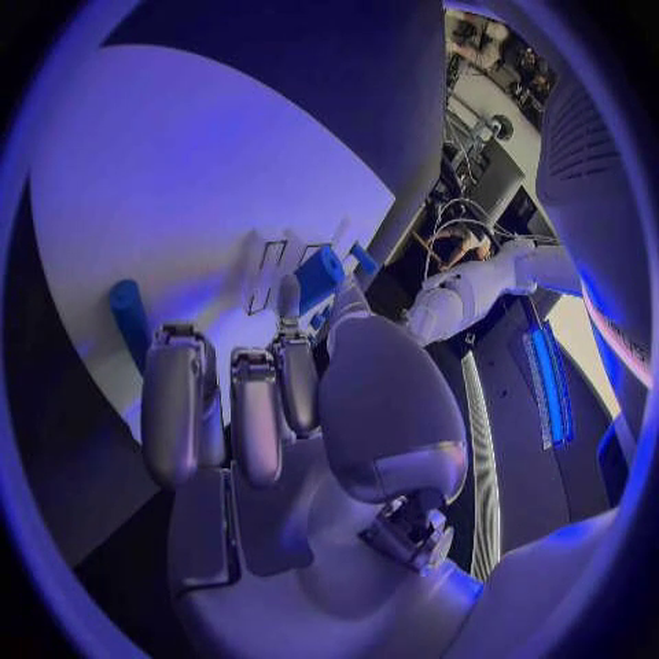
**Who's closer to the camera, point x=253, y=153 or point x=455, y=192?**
Going with point x=253, y=153.

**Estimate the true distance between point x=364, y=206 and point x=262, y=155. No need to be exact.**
That's roughly 164 millimeters.

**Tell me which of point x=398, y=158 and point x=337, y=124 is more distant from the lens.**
Point x=398, y=158 sits farther back.

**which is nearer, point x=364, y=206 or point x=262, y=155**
Closer: point x=262, y=155

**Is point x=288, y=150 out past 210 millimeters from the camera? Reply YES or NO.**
NO.

